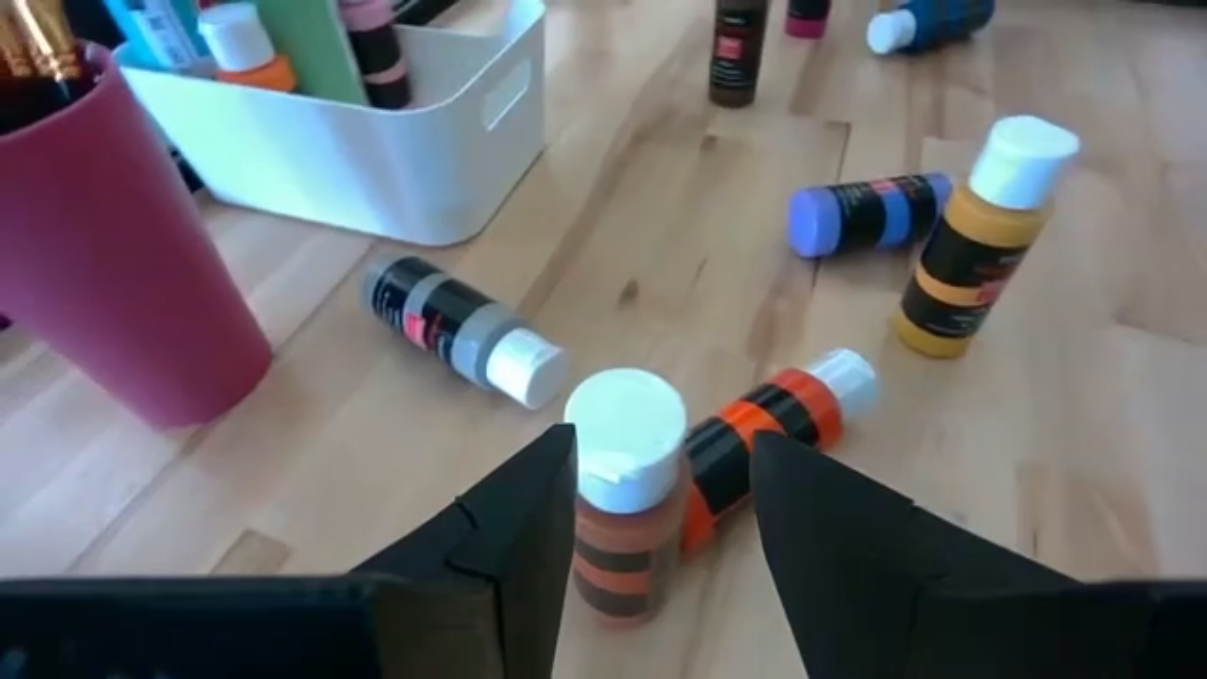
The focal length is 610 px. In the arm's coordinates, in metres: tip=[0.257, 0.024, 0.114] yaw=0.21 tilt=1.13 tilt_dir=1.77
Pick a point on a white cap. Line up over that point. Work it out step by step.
White cap: at (619, 495)
Spot straight below the gripper: (634, 665)
Gap right in the image ~ -0.007 m
Gap up in the image ~ 0.008 m
Image right, in the arm's axes = (cos(yaw), sin(yaw)) = (cos(0.21), sin(0.21)) = (0.978, 0.208)
Image up, in the arm's axes = (-sin(yaw), cos(yaw)) = (-0.208, 0.978)
Move = gap right * image right + gap up * image up = -0.007 * (0.978, 0.208) + 0.008 * (-0.208, 0.978) = (-0.009, 0.006) m
Target = tip + move = (0.257, 0.024) + (-0.009, 0.006) = (0.248, 0.030) m
Distance to move = sqrt((-0.009)**2 + 0.006**2) = 0.011 m
Lined up to begin with (within 0.02 m)? 0.011 < 0.02, so yes
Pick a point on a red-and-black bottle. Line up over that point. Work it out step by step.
Red-and-black bottle: at (723, 463)
Spot straight below the gripper: (634, 665)
Gap right in the image ~ 0.029 m
Gap up in the image ~ 0.050 m
Image right, in the arm's axes = (cos(yaw), sin(yaw)) = (cos(0.21), sin(0.21)) = (0.978, 0.208)
Image up, in the arm's axes = (-sin(yaw), cos(yaw)) = (-0.208, 0.978)
Move = gap right * image right + gap up * image up = 0.029 * (0.978, 0.208) + 0.050 * (-0.208, 0.978) = (0.018, 0.055) m
Target = tip + move = (0.257, 0.024) + (0.018, 0.055) = (0.275, 0.079) m
Distance to move = sqrt(0.018**2 + 0.055**2) = 0.058 m
Lined up to begin with (within 0.02 m)? 0.058 >= 0.02, so no
